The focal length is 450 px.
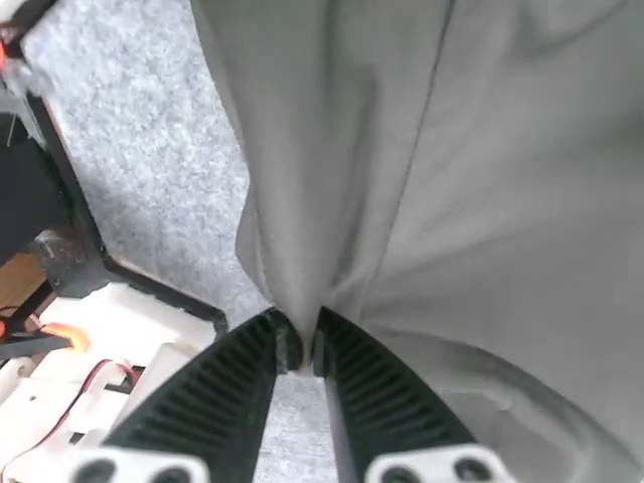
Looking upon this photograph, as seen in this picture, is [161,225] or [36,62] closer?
[36,62]

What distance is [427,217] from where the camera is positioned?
162mm

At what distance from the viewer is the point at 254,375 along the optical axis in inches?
4.03

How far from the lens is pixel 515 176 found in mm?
152

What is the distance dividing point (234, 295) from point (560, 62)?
164 mm

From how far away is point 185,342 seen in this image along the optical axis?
223 mm

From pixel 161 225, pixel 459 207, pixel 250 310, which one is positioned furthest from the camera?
pixel 250 310

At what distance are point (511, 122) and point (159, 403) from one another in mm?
126

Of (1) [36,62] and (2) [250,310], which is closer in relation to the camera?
(1) [36,62]

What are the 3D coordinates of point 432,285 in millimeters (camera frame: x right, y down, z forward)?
(39, 17, 176)

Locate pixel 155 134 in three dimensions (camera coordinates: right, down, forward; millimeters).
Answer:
(-68, -42, 176)

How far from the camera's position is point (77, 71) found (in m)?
0.165

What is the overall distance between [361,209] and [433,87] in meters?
0.046

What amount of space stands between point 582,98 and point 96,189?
0.188 metres

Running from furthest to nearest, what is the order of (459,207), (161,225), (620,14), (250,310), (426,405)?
(250,310), (161,225), (459,207), (620,14), (426,405)

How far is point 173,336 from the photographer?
221 millimetres

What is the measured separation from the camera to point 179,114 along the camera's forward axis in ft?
0.556

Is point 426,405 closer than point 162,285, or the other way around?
point 426,405

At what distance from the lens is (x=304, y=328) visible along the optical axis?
131 millimetres

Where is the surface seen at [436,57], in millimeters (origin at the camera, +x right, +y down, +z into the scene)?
(31, -55, 137)

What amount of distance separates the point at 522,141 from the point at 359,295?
8.0 centimetres

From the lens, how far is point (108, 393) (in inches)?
8.54

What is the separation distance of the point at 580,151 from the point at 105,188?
18.3cm
